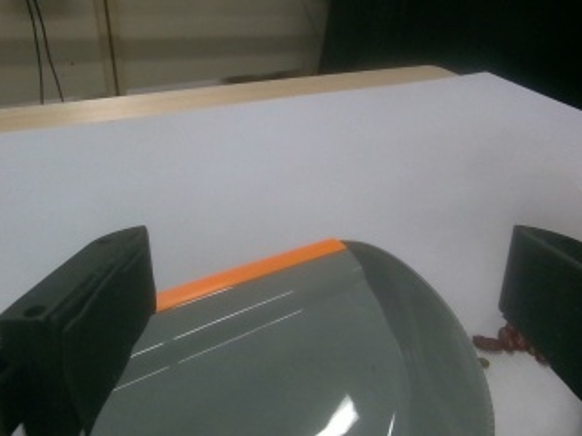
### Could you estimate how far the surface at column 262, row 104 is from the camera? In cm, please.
About 42.6 cm

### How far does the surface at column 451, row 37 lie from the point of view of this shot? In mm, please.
About 1236 mm

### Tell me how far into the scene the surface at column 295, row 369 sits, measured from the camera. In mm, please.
About 185 mm

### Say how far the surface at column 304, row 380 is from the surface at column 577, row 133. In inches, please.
About 19.8 in

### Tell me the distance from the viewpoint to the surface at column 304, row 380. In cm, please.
About 18.1 cm

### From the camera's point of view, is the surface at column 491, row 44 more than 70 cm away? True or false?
True

